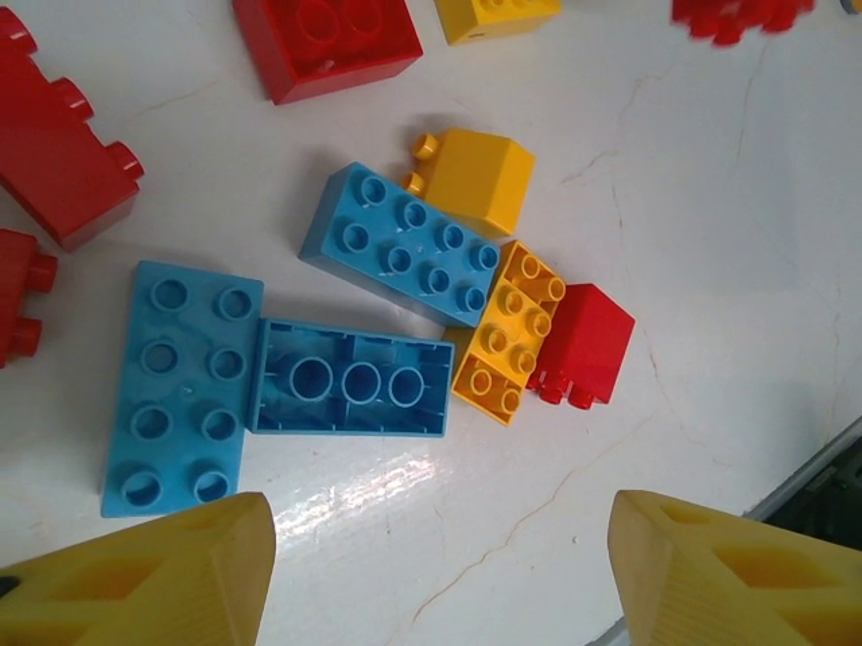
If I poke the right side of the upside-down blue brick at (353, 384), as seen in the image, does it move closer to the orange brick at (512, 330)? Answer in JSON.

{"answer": "no"}

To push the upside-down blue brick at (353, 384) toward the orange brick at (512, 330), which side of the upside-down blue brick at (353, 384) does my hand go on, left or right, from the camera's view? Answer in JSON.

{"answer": "left"}

